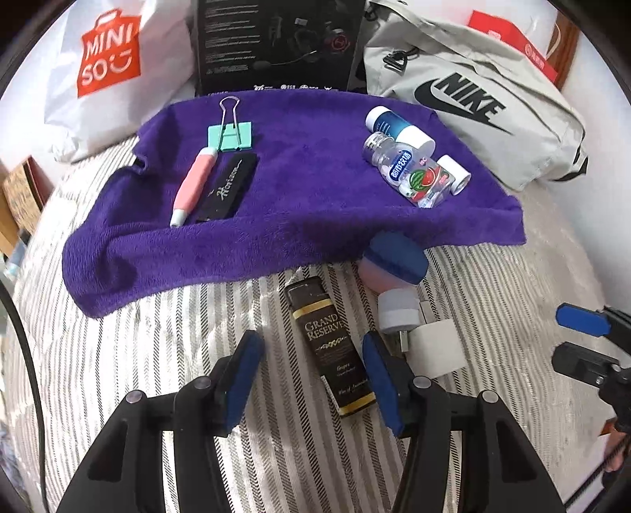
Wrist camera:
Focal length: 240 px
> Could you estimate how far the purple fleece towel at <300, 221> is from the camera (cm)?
It's about 11.9 centimeters away.
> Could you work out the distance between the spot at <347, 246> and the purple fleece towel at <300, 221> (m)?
About 0.033 meters.
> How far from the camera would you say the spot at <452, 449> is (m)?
The spot at <452, 449> sits about 0.098 meters away.
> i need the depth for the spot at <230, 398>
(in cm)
Close to 7.2 centimeters.
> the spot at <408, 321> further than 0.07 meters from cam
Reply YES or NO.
YES
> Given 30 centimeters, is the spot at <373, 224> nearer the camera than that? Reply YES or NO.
YES
